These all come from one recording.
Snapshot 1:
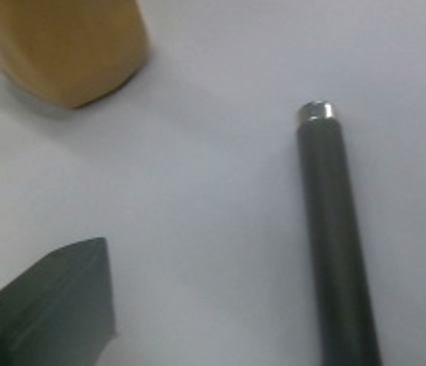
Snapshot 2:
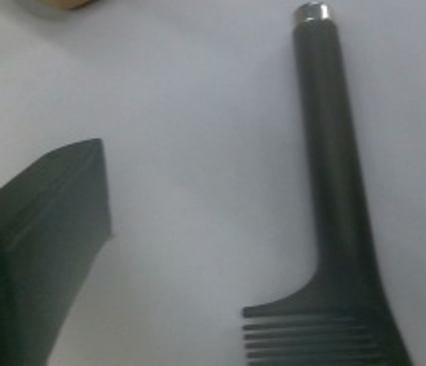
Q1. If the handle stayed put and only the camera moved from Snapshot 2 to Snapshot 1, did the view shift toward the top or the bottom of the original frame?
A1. the top

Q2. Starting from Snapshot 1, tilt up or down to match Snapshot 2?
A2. down

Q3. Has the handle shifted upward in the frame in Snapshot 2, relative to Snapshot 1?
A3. yes

